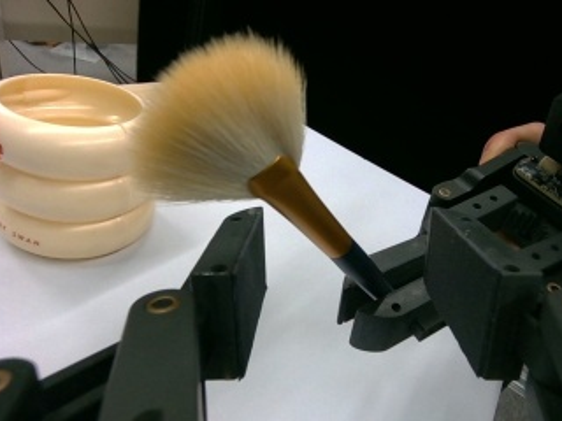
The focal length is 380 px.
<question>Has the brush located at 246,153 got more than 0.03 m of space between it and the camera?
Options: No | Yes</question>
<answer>Yes</answer>
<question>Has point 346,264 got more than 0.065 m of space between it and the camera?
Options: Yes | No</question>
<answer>Yes</answer>
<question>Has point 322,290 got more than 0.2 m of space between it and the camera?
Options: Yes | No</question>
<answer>Yes</answer>
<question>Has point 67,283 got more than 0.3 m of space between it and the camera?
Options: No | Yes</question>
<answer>No</answer>
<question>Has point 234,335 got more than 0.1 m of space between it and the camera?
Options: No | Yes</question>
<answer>No</answer>
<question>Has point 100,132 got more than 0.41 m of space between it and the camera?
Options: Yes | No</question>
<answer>No</answer>
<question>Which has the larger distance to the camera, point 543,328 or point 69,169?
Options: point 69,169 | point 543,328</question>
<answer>point 69,169</answer>
